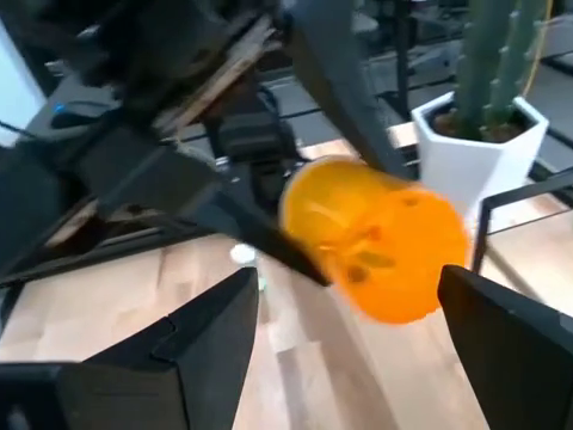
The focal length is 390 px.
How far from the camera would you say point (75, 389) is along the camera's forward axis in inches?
1.53

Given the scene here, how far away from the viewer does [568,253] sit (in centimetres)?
23.5

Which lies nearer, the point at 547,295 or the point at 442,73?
the point at 547,295

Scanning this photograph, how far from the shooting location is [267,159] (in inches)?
20.45

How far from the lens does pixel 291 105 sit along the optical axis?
9.510 ft

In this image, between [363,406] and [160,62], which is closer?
[160,62]

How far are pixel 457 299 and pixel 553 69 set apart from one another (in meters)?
3.392

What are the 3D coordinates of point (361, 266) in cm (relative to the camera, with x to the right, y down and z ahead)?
(2.4, 1.7, 12.4)

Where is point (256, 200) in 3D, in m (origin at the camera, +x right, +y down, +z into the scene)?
(-0.041, -0.021, 0.553)

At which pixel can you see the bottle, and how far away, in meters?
(377, 240), 0.123 meters

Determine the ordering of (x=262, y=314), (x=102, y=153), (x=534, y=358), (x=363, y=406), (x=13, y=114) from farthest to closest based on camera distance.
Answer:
(x=13, y=114)
(x=262, y=314)
(x=363, y=406)
(x=102, y=153)
(x=534, y=358)

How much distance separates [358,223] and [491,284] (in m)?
0.046

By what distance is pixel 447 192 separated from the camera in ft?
1.435

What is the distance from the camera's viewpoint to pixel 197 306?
0.265ft

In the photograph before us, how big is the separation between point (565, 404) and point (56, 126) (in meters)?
0.914

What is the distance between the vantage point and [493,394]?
0.077 metres

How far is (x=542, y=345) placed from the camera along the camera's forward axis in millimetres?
62

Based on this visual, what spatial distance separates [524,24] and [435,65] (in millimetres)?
3031
